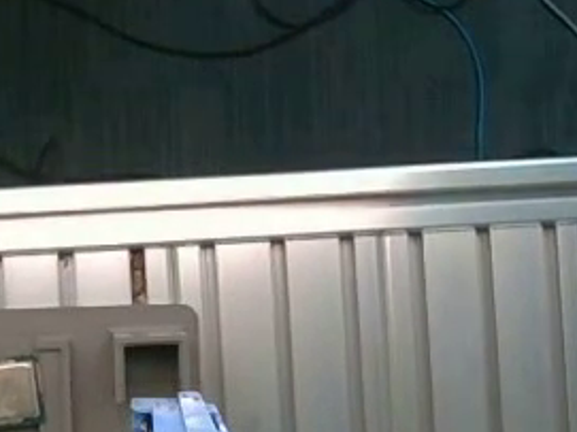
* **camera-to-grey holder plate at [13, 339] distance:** 43.8 cm
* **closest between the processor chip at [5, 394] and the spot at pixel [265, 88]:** the processor chip at [5, 394]
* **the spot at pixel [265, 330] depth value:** 47.8 cm
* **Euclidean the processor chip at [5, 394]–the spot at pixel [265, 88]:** 97.4 cm
